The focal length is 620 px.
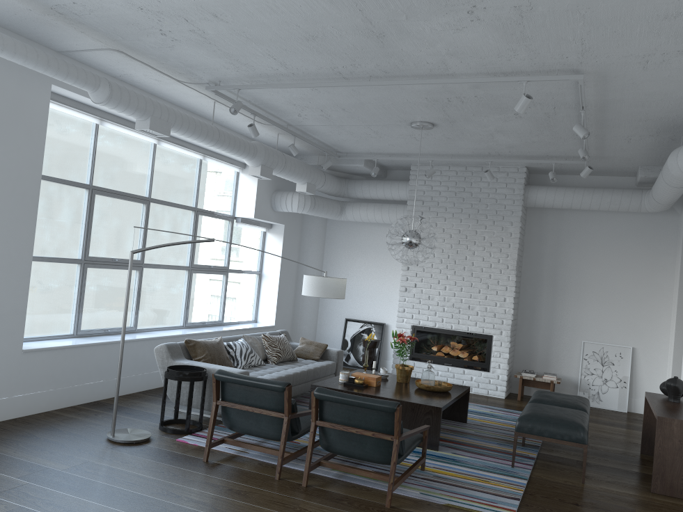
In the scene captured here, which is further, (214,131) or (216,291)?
(216,291)

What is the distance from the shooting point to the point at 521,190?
28.1ft

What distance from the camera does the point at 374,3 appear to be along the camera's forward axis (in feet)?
12.6

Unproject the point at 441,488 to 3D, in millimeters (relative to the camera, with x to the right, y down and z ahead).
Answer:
(735, 1720, 4573)

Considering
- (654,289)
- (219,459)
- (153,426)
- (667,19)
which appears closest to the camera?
(667,19)

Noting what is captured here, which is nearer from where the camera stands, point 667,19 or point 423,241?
point 667,19

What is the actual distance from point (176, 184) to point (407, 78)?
73.2 ft

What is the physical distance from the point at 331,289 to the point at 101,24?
117 inches

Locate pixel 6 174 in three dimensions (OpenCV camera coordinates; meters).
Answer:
(-2.76, -0.68, 5.08)

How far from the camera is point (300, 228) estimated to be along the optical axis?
33.2 ft

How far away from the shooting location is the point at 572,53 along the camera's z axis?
4.33 m

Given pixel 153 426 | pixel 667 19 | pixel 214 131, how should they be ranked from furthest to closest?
pixel 214 131, pixel 153 426, pixel 667 19

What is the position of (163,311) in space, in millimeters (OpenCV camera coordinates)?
(-7288, 2261, 25247)

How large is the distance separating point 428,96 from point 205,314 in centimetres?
3669

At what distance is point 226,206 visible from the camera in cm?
4092

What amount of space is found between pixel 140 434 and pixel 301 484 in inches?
61.2

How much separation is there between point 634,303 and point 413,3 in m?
6.31

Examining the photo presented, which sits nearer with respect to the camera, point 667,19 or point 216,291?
point 667,19

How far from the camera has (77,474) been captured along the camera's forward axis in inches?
164

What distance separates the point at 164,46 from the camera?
501 cm

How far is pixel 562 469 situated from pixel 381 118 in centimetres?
389

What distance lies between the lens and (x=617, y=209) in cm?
827

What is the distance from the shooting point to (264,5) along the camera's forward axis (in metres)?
4.03
